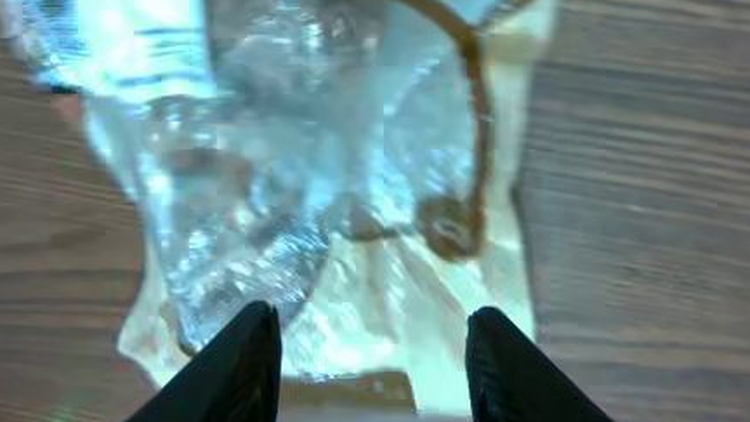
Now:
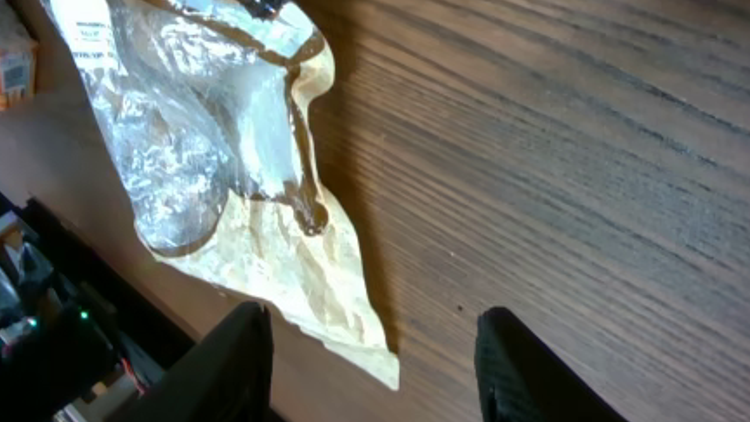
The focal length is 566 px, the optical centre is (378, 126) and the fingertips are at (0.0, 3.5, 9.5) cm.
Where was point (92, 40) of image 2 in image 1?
[157, 55]
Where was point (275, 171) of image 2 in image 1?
[408, 190]
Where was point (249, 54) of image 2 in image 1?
[417, 28]
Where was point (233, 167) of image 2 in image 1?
[343, 203]
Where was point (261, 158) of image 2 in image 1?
[388, 179]
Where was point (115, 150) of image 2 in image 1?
[157, 221]
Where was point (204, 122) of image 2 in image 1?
[316, 145]
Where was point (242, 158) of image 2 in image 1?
[360, 186]
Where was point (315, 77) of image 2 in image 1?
[516, 40]
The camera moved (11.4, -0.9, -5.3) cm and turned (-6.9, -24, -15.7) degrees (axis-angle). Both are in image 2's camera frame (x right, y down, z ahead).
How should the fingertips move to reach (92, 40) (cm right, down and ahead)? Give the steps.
Same point in image 1: (157, 55)
Lens distortion: small
Corrected for the turn = (157, 55) rotated by (6.9, 24, 15.7) degrees = (435, -33)
Disparity in x = 435 - 92 = 343 px
Pixels from centre = 435 - 378 = 57 px
Depth = (focal length * move right - pixels from centre * move ahead) / disparity = (566 * 11.4 - 57 * (-5.3)) / 343 = (6452.4 - (-302.1)) / 343 = 6754.5 / 343 = 19.7 cm
Right of the camera = (x - centre x) * depth / focal length = (92 - 378) * 19.7 / 566 = -10.0 cm
Down from the camera = (y - centre y) * depth / focal length = (40 - 126) * 19.7 / 566 = -3.0 cm
From the fingertips = (right, down, depth) - fingertips = (-10.0, -3.0, 19.7) - (0.0, 3.5, 9.5) = (-10.0, -6.5, 10.2) cm
Between the fingers? no
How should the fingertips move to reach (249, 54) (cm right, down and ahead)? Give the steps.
Same point in image 1: (417, 28)
Lens distortion: small
Corrected for the turn = (417, 28) rotated by (6.9, 24, 15.7) degrees = (723, -10)
Disparity in x = 723 - 249 = 474 px
Pixels from centre = 723 - 378 = 345 px
Depth = (focal length * move right - pixels from centre * move ahead) / disparity = (566 * 11.4 - 345 * (-5.3)) / 474 = (6452.4 - (-1828.5)) / 474 = 8280.9 / 474 = 17.5 cm
Right of the camera = (x - centre x) * depth / focal length = (249 - 378) * 17.5 / 566 = -4.0 cm
Down from the camera = (y - centre y) * depth / focal length = (54 - 126) * 17.5 / 566 = -2.2 cm
From the fingertips = (right, down, depth) - fingertips = (-4.0, -2.2, 17.5) - (0.0, 3.5, 9.5) = (-4.0, -5.7, 8.0) cm
Between the fingers? no
